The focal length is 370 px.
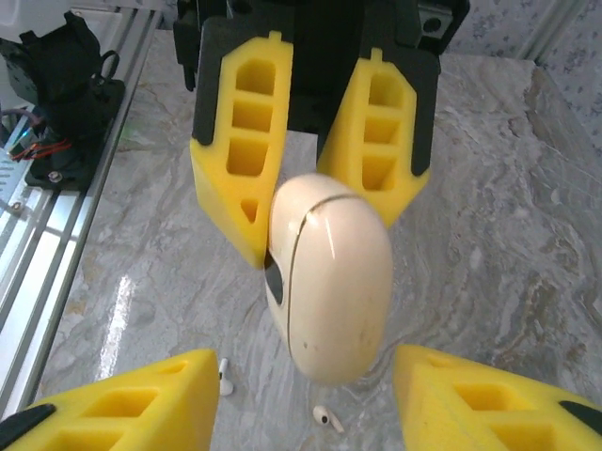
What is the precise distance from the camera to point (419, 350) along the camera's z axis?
0.283 feet

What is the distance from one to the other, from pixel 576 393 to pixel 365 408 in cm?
21.7

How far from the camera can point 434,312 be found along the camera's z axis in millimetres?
395

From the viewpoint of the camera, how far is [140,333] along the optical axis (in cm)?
35.3

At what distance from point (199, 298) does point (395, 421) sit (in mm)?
222

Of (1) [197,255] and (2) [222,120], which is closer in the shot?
(2) [222,120]

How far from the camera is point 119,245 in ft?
1.312

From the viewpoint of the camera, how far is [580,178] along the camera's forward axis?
53.4cm

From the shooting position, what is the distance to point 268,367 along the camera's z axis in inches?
13.68

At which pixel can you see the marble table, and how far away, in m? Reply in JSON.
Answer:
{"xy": [527, 187], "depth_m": 0.512}

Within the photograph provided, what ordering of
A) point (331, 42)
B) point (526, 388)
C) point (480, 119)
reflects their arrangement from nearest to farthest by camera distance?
point (526, 388) < point (331, 42) < point (480, 119)

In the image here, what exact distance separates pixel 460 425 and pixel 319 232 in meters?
0.041

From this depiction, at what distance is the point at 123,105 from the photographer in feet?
1.690

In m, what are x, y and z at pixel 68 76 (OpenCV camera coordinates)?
(-0.267, -0.169, 0.413)

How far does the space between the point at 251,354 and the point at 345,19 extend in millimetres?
309

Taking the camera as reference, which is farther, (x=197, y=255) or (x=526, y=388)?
(x=197, y=255)

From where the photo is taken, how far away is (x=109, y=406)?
70mm

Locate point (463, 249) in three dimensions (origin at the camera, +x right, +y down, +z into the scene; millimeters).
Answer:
(194, 30, 444)
